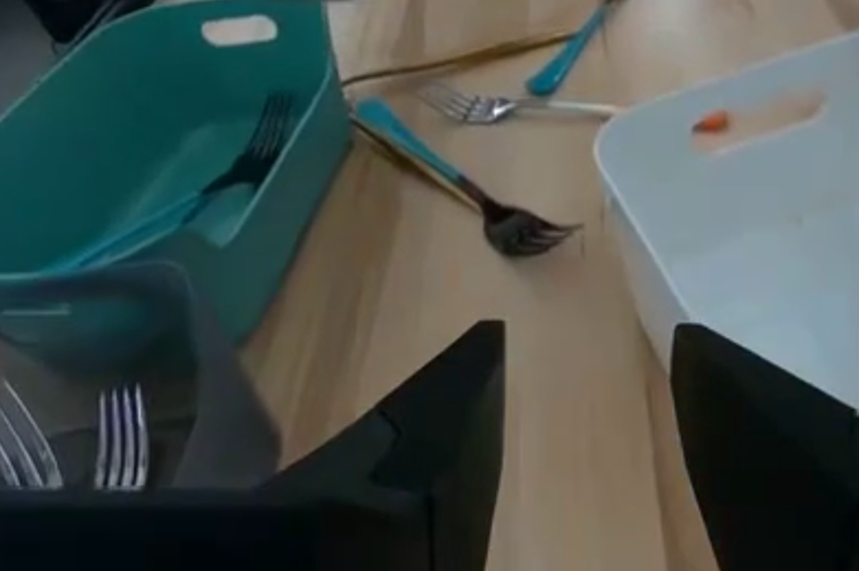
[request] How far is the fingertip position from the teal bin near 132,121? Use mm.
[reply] ~376 mm.
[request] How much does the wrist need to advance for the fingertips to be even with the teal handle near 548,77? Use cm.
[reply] ~32.7 cm.
